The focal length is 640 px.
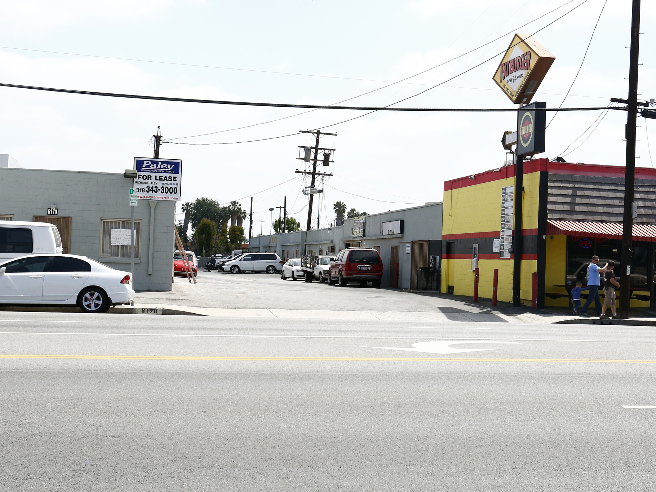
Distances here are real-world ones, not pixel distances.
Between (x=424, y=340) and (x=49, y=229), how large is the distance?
10.5m

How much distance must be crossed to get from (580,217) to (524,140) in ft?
10.4

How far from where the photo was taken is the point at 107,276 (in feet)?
50.0

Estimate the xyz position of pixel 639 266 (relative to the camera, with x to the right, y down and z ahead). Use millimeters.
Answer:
(10784, 713, 21793)

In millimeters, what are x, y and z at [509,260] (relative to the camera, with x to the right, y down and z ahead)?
(6400, 508, 22229)

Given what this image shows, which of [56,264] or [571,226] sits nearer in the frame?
[56,264]

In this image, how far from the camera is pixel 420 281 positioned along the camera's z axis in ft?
94.2

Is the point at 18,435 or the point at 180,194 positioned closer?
the point at 18,435

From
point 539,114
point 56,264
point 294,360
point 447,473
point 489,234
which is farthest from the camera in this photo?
point 489,234

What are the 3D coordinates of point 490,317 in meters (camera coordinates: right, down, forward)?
(4.65, 2.05, 18.14)

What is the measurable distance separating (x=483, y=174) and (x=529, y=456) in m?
20.5

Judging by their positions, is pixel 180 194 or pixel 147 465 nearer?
pixel 147 465

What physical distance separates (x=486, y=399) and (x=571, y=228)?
48.4ft

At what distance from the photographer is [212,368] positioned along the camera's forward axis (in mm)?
7872

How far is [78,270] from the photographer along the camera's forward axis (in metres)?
15.1

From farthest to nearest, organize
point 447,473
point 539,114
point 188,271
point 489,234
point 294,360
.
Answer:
point 188,271 → point 489,234 → point 539,114 → point 294,360 → point 447,473

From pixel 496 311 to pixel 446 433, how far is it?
48.0ft

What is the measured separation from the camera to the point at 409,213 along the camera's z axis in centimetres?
3189

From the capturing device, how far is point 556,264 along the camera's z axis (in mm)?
20985

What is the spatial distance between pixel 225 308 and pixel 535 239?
1025 cm

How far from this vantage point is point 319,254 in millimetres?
50526

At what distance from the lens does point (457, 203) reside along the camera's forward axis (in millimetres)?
26594

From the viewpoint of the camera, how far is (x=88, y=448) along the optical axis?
4.77 meters
